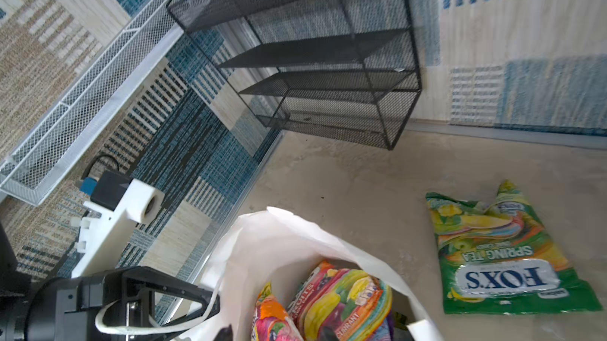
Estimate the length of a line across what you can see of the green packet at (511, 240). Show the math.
Physical size ≈ 16.3 cm
Edge pixels: (502, 182), (523, 313)
Size in pixels = √((523 - 502)² + (313 - 182)²) = 133 px
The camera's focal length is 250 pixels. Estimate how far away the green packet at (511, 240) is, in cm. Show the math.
Distance = focal length · physical size / size in pixels = 250 · 16.3 / 133 = 30.6 cm
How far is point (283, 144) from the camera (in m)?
0.696
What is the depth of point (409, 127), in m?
0.517
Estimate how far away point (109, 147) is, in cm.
50.6
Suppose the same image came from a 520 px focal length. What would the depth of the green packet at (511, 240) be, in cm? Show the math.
Distance = focal length · physical size / size in pixels = 520 · 16.3 / 133 = 63.7 cm
